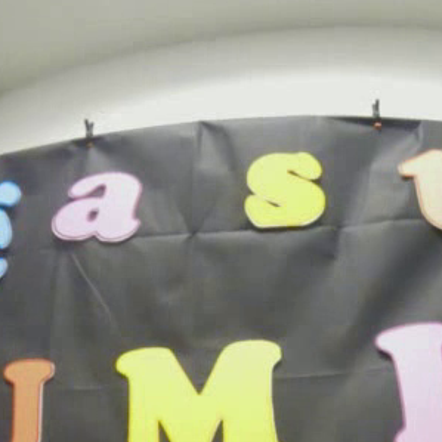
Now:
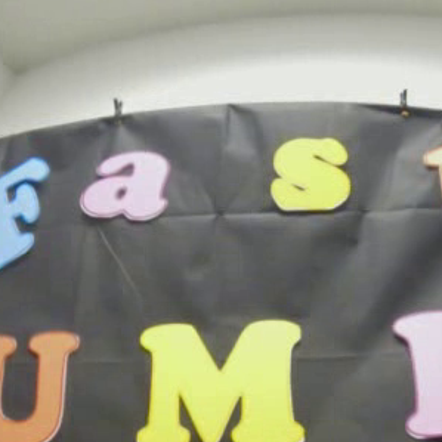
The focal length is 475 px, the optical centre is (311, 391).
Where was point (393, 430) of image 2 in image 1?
out of view
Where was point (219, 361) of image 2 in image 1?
[198, 384]
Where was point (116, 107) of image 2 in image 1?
[87, 128]
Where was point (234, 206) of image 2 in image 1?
[208, 224]
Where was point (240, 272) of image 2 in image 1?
[216, 292]
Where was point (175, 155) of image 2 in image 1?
[146, 175]
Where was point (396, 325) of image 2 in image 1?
[379, 340]
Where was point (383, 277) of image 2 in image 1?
[363, 291]
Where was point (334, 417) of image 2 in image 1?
[319, 437]
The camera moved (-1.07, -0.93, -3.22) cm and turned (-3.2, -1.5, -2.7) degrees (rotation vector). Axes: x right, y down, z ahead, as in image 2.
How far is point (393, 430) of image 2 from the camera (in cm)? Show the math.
In image 1: out of view, so can't triangulate
Estimated depth ≈ 98.0 cm
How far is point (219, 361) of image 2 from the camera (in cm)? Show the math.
In image 1: (198, 384)
Lens distortion: too large to triangulate
Estimated depth ≈ 101.2 cm
